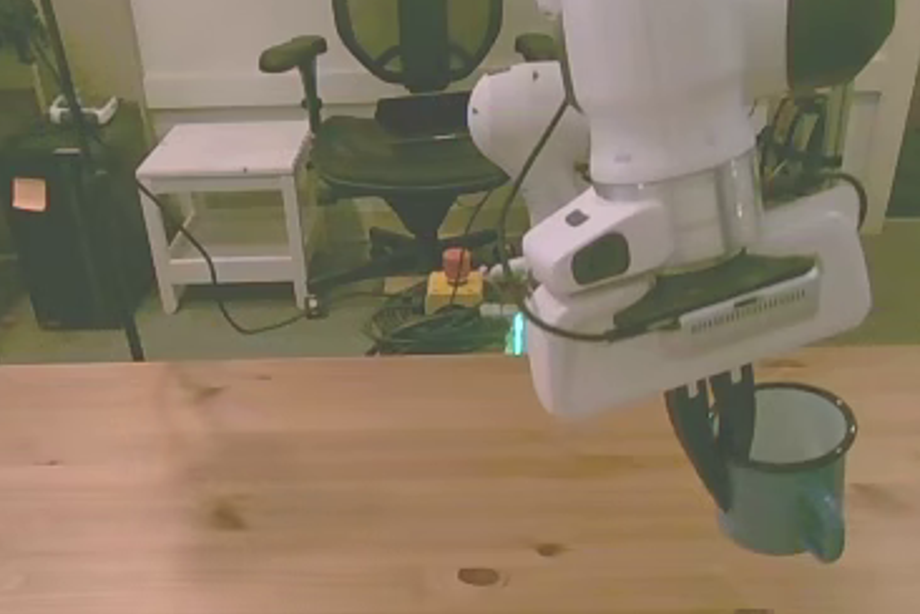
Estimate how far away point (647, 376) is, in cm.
56.4
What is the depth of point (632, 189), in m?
0.511
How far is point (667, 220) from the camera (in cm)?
50.8
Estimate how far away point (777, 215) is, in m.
0.554
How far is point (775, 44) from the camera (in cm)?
53.6
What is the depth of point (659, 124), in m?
0.491
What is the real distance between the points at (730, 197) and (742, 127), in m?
0.036
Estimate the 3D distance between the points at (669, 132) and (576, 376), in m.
0.139
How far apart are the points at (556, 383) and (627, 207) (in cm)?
10.2
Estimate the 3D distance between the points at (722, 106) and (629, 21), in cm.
6.5
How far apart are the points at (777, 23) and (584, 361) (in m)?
0.206
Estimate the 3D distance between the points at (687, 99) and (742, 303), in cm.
12.8
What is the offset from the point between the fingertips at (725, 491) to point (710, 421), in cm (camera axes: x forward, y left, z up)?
-3.6, 2.0, 4.5
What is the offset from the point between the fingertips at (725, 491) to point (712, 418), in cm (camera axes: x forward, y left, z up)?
-3.6, 1.8, 4.6
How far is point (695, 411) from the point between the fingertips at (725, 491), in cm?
7.1
